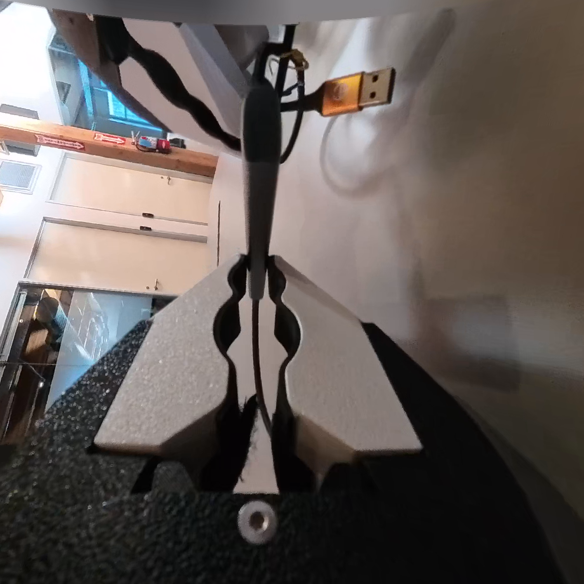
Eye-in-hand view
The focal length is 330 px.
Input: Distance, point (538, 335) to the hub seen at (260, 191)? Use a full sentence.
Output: The straight-line distance between point (538, 335) and the hub seen at (260, 191) is 7.9 centimetres.
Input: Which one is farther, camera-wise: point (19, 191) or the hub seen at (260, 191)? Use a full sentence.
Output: Between point (19, 191) and the hub seen at (260, 191), the greater distance from the camera belongs to point (19, 191).
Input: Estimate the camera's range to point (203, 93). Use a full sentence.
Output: From the viewpoint of this photo, point (203, 93) is 14.6 centimetres away.
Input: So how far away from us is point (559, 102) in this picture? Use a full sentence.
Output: Along the camera's viewing axis, point (559, 102) is 8.8 centimetres out.
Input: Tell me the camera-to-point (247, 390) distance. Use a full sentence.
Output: The z-distance from the camera to point (247, 390) is 32.7 centimetres.
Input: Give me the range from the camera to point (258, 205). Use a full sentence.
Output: The distance from the camera to point (258, 205) is 10.3 centimetres.
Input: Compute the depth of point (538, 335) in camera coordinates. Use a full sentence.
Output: In this image, the depth of point (538, 335) is roughly 8.6 centimetres.
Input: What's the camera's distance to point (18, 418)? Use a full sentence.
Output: Measured from the camera, point (18, 418) is 304.3 centimetres away.
